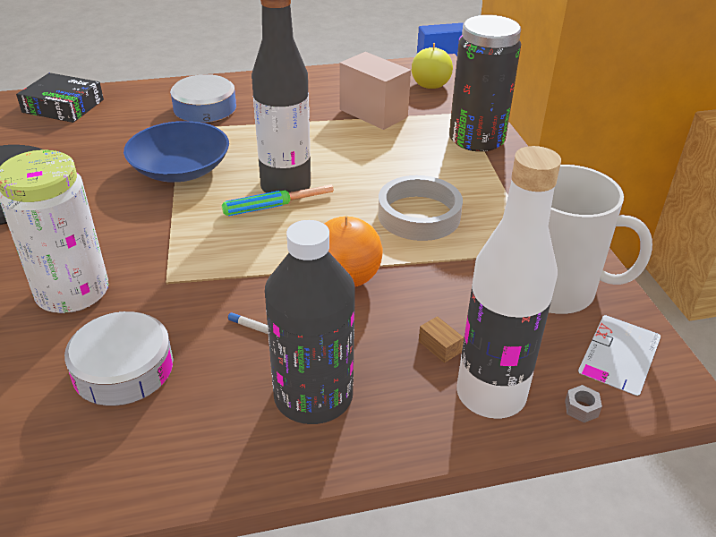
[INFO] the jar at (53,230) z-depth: 633 mm.
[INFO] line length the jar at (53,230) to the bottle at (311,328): 261 mm.
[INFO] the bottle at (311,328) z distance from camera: 532 mm.
